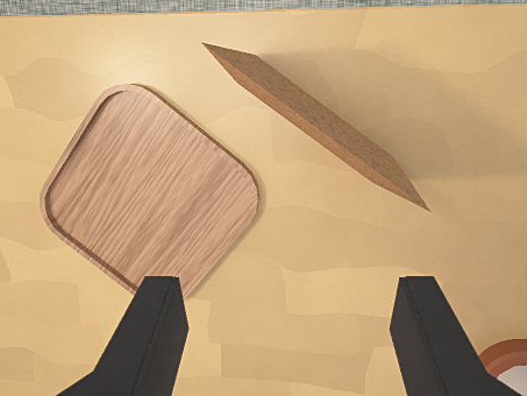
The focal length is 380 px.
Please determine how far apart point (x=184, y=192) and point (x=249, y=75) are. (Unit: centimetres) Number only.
19.9
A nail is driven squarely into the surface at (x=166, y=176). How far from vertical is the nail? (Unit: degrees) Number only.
0
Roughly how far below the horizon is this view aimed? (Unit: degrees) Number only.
69
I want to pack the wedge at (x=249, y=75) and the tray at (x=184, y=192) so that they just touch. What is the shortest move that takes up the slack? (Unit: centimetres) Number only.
5.6
